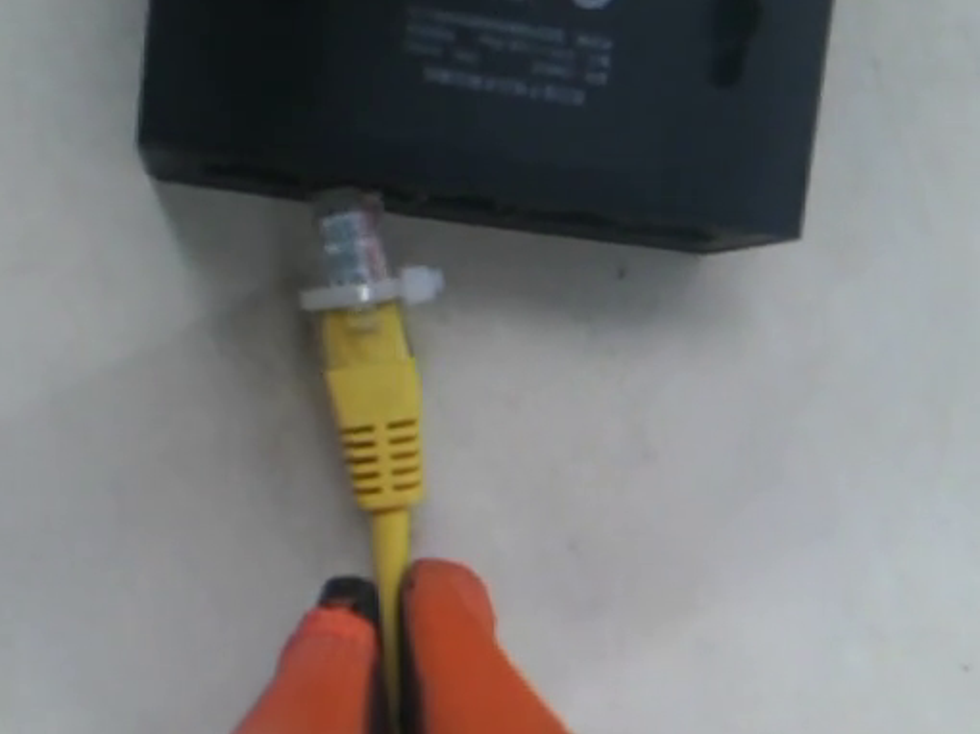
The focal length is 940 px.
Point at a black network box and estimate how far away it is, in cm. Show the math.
Position in the image: (635, 108)
Edges: (141, 112), (815, 112)
Apparent size = 815 − 141 = 674 px
Actual size ≈ 8.0 cm
Distance = focal length × actual size ÷ apparent size = 940 × 8.0 ÷ 674 = 11.2 cm
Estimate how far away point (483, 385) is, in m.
0.14
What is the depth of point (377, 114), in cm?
10.8
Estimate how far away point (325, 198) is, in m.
0.11
